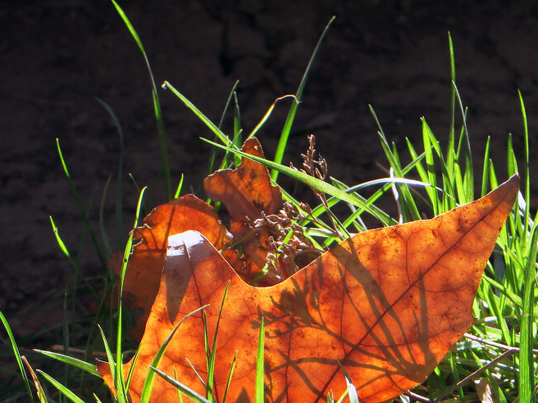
- is the spot at pixel (335, 310) further away than 140 mm from cam
Reply YES or NO.
- YES
- Along the viewing direction, how far away is the withered brown leaf fragment @ (313, 324)? Report lengths in millimeters.
- 333 mm
- Give me the range from the camera to the spot at pixel (221, 321). Report lengths in millimeters.
- 334 mm
- Determine whether the spot at pixel (195, 283) is located at a distance greater than 480 mm from the camera. Reply YES or NO.
- NO
- Please report the distance between the lens and the spot at pixel (278, 381). Report lengths in millimeters.
- 340 mm
- Say how far the withered brown leaf fragment @ (313, 324) is from the spot at pixel (278, 381). Report lengths in millimeters.
- 21 mm
- If you measured straight from the spot at pixel (195, 283) to the spot at pixel (335, 310) with a ruler, what would you get? Report lengths in millimeters.
- 42 mm
